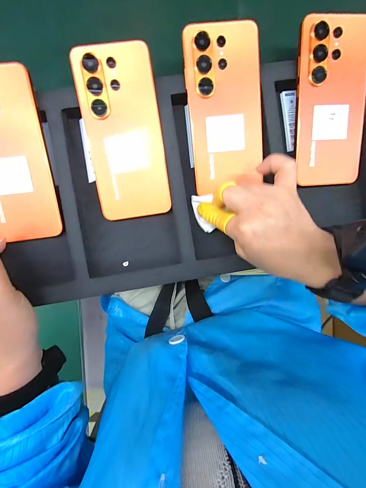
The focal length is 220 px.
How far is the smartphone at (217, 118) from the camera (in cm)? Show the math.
Opposite edges: (203, 22), (214, 192)
Physical size parallel to the image plane ≈ 18.1 cm
Apparent size = √((214 - 203)² + (192 - 22)²) = 170 px
Depth = focal length · physical size / apparent size = 220 · 18.1 / 170 = 23.4 cm
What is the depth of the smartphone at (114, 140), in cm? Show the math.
Opposite edges: (106, 43), (134, 218)
Physical size parallel to the image plane ≈ 18.7 cm
Apparent size = √((134 - 106)² + (218 - 43)²) = 177 px
Depth = focal length · physical size / apparent size = 220 · 18.7 / 177 = 23.2 cm
